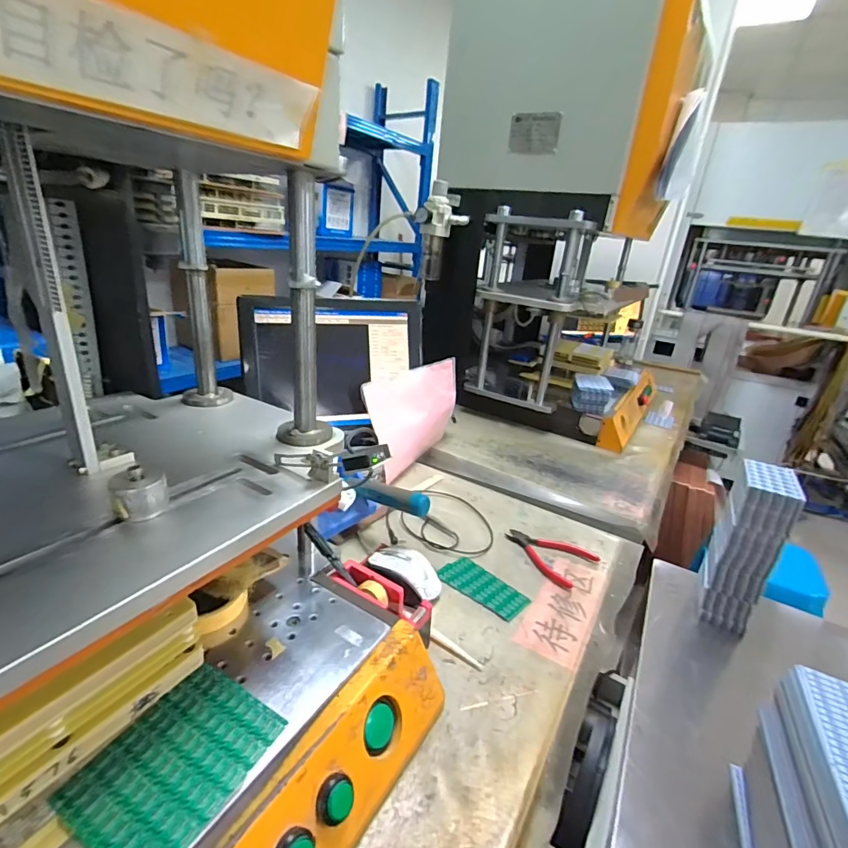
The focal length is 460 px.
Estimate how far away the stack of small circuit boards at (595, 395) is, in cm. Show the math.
Edges: (570, 394), (614, 394)
Real size parallel to the image plane ≈ 11.4 cm
Size in the image = 614 - 570 = 44 px
Depth = focal length × real size / size in the image = 460 × 11.4 / 44 = 119.2 cm
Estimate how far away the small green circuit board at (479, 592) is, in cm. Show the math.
Edges: (444, 565), (522, 612)
Real size parallel to the image plane ≈ 13.1 cm
Size in the image = √((522 - 444)² + (612 - 565)²) = 91 px
Depth = focal length × real size / size in the image = 460 × 13.1 / 91 = 66.2 cm
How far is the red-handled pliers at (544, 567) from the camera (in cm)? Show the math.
Edges: (505, 534), (600, 561)
Real size parallel to the image plane ≈ 16.0 cm
Size in the image = √((600 - 505)² + (561 - 534)²) = 99 px
Depth = focal length × real size / size in the image = 460 × 16.0 / 99 = 74.3 cm
